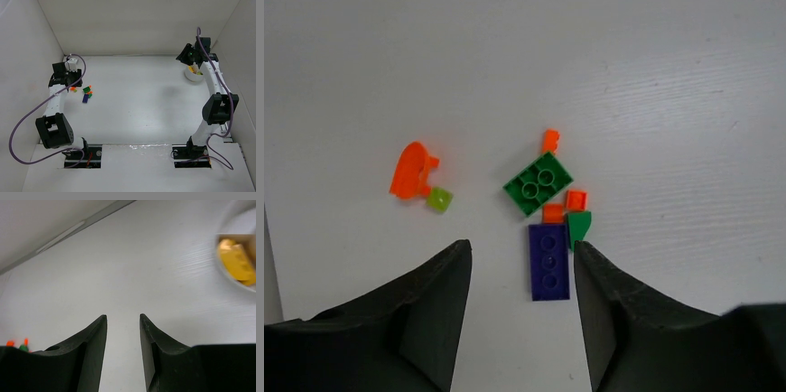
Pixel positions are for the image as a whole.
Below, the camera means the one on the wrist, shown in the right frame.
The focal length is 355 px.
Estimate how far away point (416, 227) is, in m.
0.305
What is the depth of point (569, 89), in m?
0.299
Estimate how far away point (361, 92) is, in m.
0.301
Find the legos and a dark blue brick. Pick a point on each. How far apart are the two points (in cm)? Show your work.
Legos: at (538, 184), depth ≈ 28.7 cm
Dark blue brick: at (549, 261), depth ≈ 29.5 cm
Difference across the image ≈ 6.4 cm
Depth difference = 29.5 − 28.7 = 0.8 cm
Total distance = √(difference across the image² + depth difference²) = √(6.4² + 0.8²) = 6.4 cm
